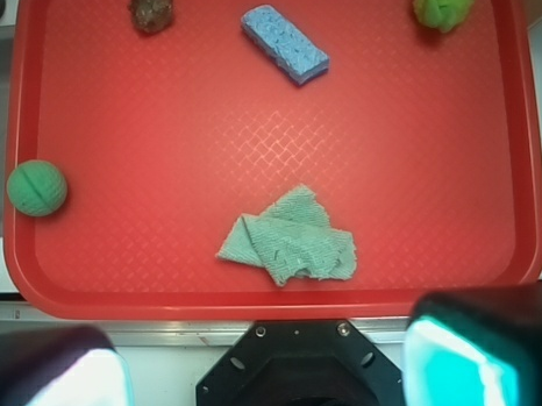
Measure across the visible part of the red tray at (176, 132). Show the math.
Actual size ~ 40.3 cm
Edges: (9, 127), (536, 127)
Apparent size = 536 - 9 = 527 px
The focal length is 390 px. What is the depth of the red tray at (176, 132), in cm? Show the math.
Depth = focal length * actual size / apparent size = 390 * 40.3 / 527 = 29.8 cm
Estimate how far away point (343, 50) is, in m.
0.30
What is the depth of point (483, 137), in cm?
30.0
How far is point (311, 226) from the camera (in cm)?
27.7
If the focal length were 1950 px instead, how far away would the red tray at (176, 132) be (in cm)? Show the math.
Depth = focal length * actual size / apparent size = 1950 * 40.3 / 527 = 149.1 cm
